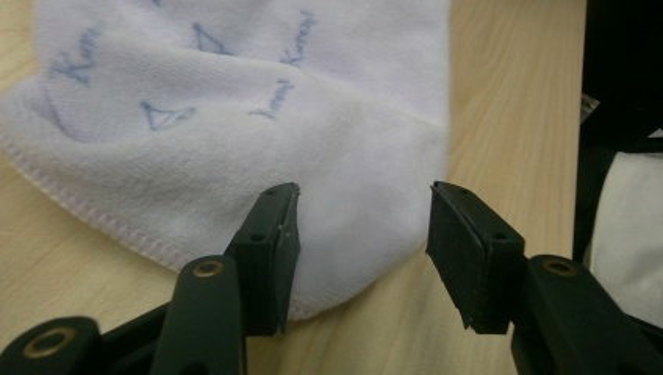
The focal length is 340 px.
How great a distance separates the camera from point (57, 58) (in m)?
0.110

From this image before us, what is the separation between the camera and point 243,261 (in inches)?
2.71

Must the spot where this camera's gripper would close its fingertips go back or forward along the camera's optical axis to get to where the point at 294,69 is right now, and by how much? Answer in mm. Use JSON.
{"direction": "forward", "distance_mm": 22}

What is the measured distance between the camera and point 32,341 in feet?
0.166

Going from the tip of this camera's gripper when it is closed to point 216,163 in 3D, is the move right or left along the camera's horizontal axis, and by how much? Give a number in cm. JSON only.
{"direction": "left", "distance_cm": 4.3}

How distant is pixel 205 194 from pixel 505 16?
0.253 meters

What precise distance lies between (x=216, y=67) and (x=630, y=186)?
0.296 m

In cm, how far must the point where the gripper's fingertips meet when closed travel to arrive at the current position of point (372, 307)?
3.4

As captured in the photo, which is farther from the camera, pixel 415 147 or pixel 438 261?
pixel 415 147

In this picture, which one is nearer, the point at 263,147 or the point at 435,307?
the point at 263,147

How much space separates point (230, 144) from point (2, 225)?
0.070m

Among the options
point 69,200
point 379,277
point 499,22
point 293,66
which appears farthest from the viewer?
point 499,22

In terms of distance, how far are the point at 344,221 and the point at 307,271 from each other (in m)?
0.019

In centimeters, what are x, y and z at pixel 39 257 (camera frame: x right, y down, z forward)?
(-8.4, 2.0, 9.7)

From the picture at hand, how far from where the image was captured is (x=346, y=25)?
0.553 ft

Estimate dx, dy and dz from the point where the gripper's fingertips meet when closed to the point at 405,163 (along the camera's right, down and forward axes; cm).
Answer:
(1.7, -1.6, 0.9)

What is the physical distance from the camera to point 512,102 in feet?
0.640

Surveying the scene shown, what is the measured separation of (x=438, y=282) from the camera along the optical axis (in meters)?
0.128

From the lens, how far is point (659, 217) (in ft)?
0.765

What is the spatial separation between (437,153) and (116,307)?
120mm

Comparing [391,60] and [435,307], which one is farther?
[391,60]

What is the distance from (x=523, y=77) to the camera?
21.1 cm

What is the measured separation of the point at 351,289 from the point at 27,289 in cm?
9.0

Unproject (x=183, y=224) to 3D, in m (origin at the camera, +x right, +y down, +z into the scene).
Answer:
(-0.041, 0.010, 0.094)

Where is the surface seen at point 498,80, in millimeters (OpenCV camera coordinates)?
(99, -64, 202)

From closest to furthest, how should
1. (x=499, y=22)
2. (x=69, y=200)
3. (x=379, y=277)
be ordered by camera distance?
(x=69, y=200) < (x=379, y=277) < (x=499, y=22)

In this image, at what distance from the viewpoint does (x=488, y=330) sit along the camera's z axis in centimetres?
7.2
